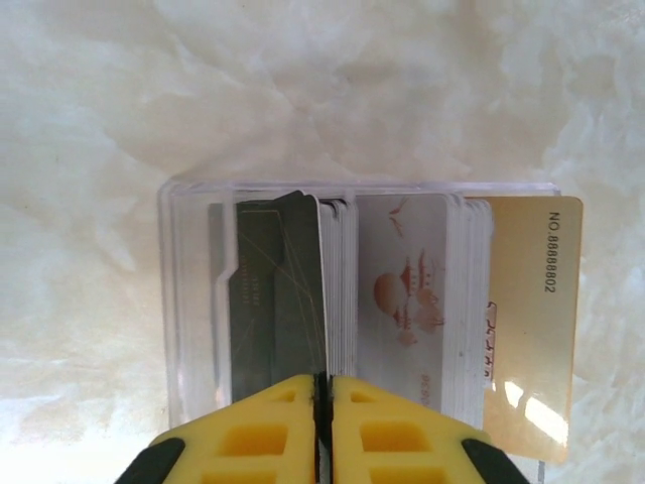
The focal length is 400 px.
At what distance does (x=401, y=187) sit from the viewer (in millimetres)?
175

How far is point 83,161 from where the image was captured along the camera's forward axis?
5.17 inches

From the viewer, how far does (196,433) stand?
66 millimetres

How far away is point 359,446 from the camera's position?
0.062m

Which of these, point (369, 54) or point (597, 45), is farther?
point (597, 45)

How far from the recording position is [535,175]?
7.96 inches

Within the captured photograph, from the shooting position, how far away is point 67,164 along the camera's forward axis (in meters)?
0.130

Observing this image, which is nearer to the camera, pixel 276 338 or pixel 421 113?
pixel 276 338

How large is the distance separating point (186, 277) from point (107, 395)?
5.0 centimetres

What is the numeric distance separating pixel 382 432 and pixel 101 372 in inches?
4.44

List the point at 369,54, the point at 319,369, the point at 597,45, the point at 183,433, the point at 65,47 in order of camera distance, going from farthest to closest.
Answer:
the point at 597,45 > the point at 369,54 > the point at 65,47 > the point at 319,369 > the point at 183,433

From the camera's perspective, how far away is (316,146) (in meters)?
0.160

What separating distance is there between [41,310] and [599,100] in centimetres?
27.7

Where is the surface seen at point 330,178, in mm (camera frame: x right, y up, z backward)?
(3, 28, -163)

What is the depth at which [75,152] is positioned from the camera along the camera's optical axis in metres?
0.130

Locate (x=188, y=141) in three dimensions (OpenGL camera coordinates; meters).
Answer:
(-0.048, 0.038, -0.142)

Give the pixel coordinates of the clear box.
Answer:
(189, 304)

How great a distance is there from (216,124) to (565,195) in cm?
18.3
